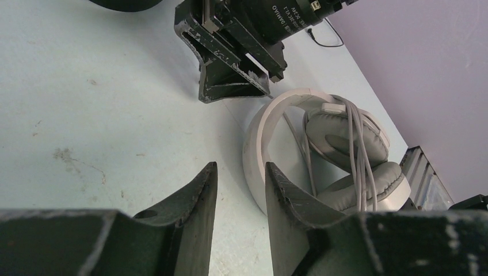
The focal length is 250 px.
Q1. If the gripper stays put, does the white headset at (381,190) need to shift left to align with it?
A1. yep

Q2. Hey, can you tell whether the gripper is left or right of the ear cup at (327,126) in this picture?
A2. left

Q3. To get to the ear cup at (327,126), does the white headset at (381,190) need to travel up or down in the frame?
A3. up

